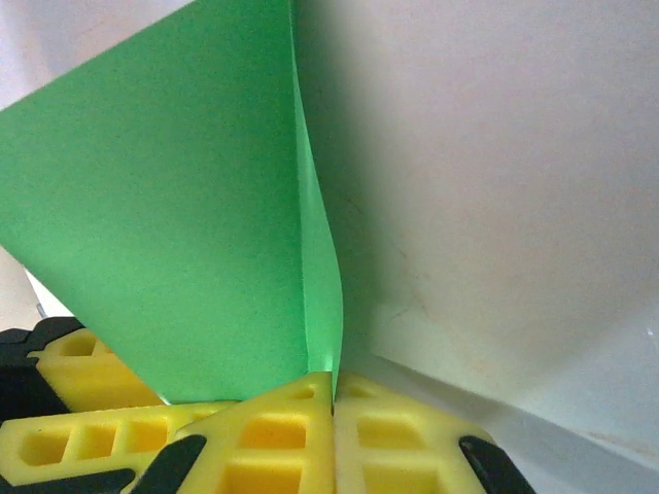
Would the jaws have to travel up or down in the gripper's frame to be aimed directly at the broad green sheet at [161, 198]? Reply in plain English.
For pointing at the broad green sheet at [161, 198], the required vertical shift in the tool frame is up.
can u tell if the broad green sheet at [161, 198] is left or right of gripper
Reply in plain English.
Relative to my fingers, the broad green sheet at [161, 198] is on my left.
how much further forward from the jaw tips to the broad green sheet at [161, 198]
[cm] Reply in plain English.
Measured along the approach axis, the fingertips are short of the broad green sheet at [161, 198] by 1.0 centimetres.
